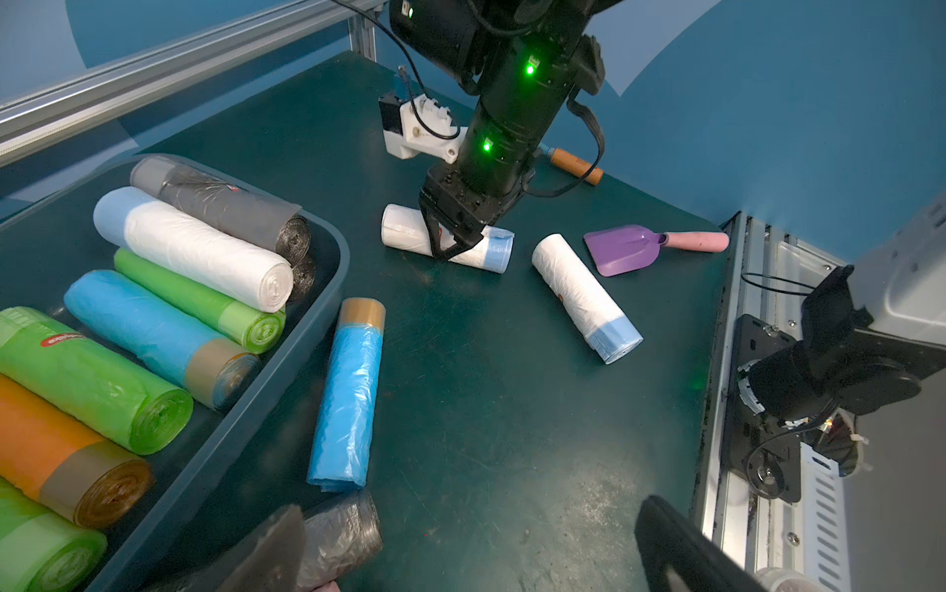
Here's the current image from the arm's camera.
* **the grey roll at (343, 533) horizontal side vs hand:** left
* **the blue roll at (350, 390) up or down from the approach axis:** down
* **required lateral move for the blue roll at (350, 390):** left
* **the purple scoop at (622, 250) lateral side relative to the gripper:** right
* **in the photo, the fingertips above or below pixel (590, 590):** above
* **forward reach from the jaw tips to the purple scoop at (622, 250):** 34.5 cm
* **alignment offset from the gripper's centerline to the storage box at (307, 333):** 12.0 cm left and 3.3 cm down
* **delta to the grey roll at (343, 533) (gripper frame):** 7.9 cm left, 12.1 cm down and 6.9 cm forward
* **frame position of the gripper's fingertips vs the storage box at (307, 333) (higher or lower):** lower
